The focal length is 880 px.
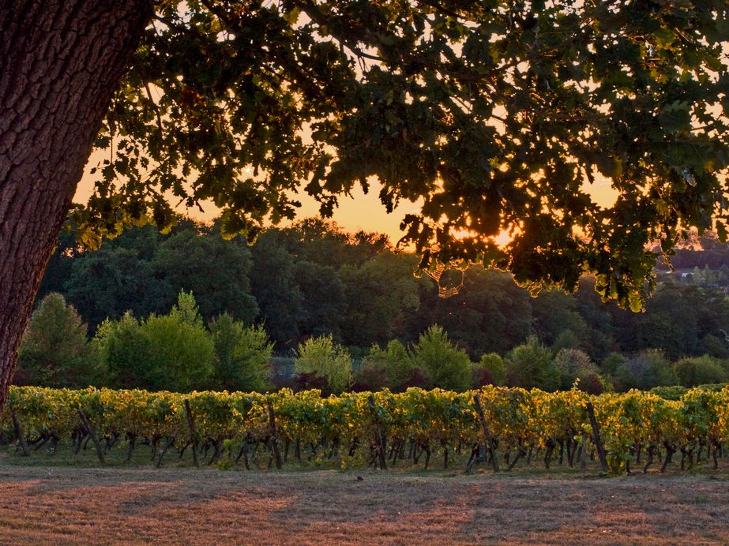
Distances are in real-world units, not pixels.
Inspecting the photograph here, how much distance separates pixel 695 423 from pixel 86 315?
4515 centimetres

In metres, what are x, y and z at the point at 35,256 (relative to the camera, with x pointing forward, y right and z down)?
(3.82, -1.42, -0.07)

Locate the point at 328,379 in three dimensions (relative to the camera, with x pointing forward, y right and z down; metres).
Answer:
(35.49, -1.44, 4.29)

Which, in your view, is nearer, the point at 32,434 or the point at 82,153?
the point at 82,153

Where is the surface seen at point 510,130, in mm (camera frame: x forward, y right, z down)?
(4729, 789, -770)

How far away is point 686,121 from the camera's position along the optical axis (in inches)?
145

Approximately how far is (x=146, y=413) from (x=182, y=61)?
14720 millimetres

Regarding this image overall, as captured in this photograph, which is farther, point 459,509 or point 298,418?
point 298,418

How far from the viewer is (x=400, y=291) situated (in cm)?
6941

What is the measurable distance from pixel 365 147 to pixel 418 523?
6609 mm

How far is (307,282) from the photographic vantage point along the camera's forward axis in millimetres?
66372

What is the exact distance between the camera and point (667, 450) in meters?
15.9

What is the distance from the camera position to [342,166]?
4310 mm

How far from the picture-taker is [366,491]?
1266cm

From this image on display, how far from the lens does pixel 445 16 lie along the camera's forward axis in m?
5.36

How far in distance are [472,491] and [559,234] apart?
8072 millimetres

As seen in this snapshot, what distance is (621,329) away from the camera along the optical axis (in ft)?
250

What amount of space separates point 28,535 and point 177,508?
2215 mm

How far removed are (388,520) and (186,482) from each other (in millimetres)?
4471

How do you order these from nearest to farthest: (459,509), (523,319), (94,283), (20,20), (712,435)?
(20,20) < (459,509) < (712,435) < (94,283) < (523,319)

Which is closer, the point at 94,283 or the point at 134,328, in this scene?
the point at 134,328

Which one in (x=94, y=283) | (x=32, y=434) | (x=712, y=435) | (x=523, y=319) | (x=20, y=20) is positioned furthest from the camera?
(x=523, y=319)

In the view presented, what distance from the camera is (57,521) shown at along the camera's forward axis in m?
9.88
